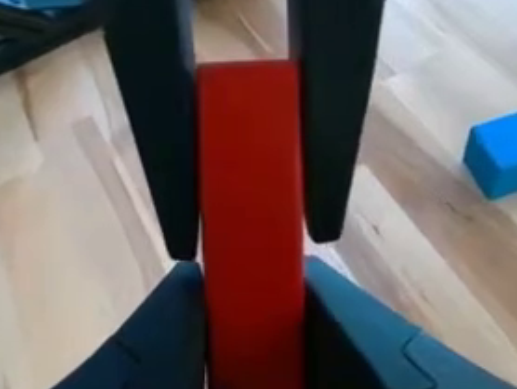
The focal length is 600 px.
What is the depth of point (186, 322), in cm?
7.9
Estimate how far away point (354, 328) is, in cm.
7.6
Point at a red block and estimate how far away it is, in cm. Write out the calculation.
Position in the image: (250, 160)
Opposite edges: (205, 290), (303, 287)
Size in pixels = √((303 − 205)² + (290 − 287)²) = 98 px
Actual size ≈ 1.4 cm
Distance from the camera = focal length × actual size ÷ size in pixels = 600 × 1.4 ÷ 98 = 8.6 cm
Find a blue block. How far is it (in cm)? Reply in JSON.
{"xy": [506, 151], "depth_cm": 30.8}
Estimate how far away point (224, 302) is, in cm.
9.0
